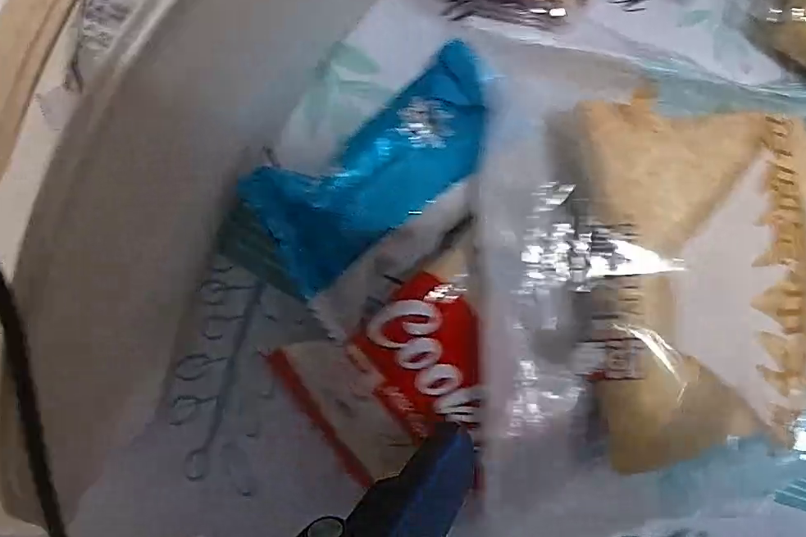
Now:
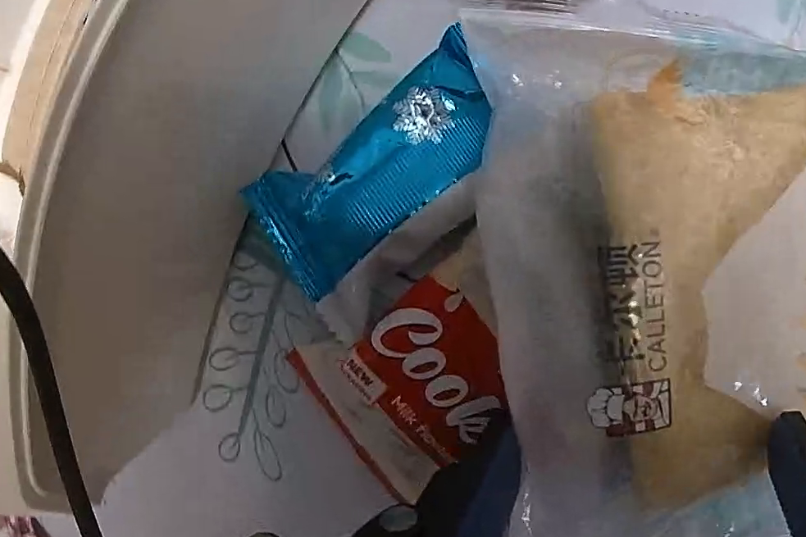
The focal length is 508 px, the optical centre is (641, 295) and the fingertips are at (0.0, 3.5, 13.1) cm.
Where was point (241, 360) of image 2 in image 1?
[212, 367]
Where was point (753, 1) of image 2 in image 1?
[694, 40]
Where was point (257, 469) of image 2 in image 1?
[227, 484]
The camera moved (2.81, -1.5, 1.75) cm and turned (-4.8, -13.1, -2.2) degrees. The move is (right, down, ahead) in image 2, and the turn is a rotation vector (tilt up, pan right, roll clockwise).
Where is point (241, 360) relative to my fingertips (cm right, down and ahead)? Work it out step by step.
In image 1: (212, 367)
Lens distortion: noticeable, but triangulation still works here
With the camera's turn undone = (212, 367) rotated by (4.8, 13.1, 2.2) degrees = (382, 305)
Parallax in x = 382 − 241 = 141 px
Pixels from centre = 382 − 641 = -259 px
Depth = (focal length × move right − pixels from centre × move ahead) ÷ parallax = (508 × 2.81 − (-259) × 1.75) ÷ 141 = (1427.48 − (-453.25)) ÷ 141 = 1880.73 ÷ 141 = 13.3 cm
Right of the camera ≈ -13.7 cm
Down from the camera ≈ 2.2 cm
From the fingertips = (right, down, depth) − fingertips = (-13.7, 2.2, 13.3) − (0.0, 3.5, 13.1) = (-13.7, -1.3, 0.2) cm
Would the fingertips close on that exact spot? no
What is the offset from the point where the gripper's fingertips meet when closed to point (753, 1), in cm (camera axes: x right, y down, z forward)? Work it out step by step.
In image 1: (694, 40)
Lens distortion: too large to triangulate
Depth by eye ≈ 15.3 cm
Right of the camera ≈ 3.9 cm
Down from the camera ≈ -10.3 cm
From the fingertips = (right, down, depth) − fingertips = (3.9, -10.3, 15.3) − (0.0, 3.5, 13.1) = (3.9, -13.8, 2.2) cm
Would the fingertips close on that exact spot? no
